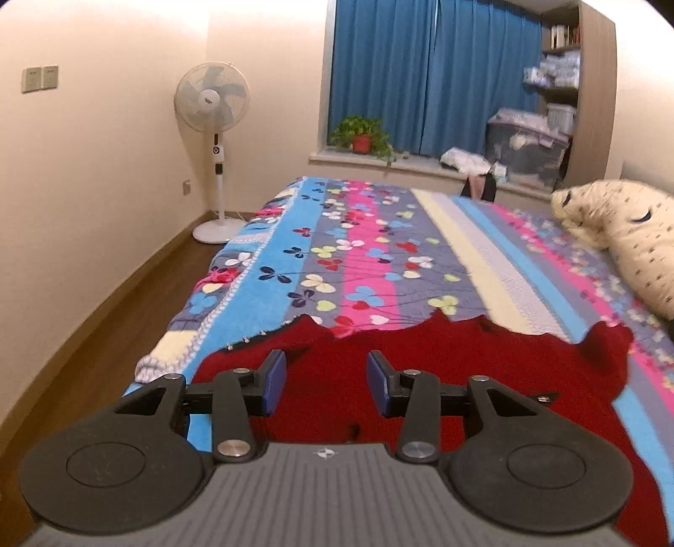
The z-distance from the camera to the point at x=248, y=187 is 2.9 m.
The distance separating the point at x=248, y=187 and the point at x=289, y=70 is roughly 1.2 m.
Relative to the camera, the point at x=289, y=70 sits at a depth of 2.4 m.
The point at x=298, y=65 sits 2.3 m from the camera.
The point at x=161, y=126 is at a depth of 1.9 m.
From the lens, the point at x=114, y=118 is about 1.4 m away.
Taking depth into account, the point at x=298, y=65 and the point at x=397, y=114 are 1.1 m apart.
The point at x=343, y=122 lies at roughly 2.9 m from the camera.
